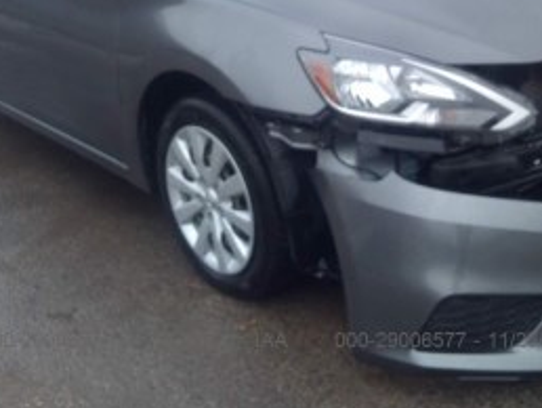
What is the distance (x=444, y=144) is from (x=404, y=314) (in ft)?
1.56

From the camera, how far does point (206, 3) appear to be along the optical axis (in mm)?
3608

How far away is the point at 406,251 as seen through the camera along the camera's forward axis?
3056 mm

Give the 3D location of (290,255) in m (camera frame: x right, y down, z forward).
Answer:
(0.06, 0.16, 3.57)

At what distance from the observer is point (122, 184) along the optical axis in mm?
5044

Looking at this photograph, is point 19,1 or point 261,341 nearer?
point 261,341

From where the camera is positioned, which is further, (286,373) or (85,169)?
(85,169)

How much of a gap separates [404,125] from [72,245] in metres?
1.88

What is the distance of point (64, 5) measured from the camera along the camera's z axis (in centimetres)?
427

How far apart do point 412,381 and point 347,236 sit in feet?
1.74

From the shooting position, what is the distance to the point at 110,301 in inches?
160

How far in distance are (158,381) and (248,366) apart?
28 centimetres

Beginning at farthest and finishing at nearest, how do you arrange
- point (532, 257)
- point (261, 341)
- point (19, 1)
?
point (19, 1)
point (261, 341)
point (532, 257)

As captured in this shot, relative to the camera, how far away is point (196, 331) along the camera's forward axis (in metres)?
3.80

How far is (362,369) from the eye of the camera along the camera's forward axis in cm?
350

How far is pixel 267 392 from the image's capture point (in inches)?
135

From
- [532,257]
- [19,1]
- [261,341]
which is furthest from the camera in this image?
[19,1]

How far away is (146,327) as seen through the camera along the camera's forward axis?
12.7ft

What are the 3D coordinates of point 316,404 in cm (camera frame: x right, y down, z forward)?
(13, 57, 336)

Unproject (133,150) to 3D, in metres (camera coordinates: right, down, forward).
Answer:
(-0.49, -0.19, 4.11)

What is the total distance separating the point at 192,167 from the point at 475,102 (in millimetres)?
1129

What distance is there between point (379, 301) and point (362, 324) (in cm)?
12

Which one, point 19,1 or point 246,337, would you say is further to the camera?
point 19,1
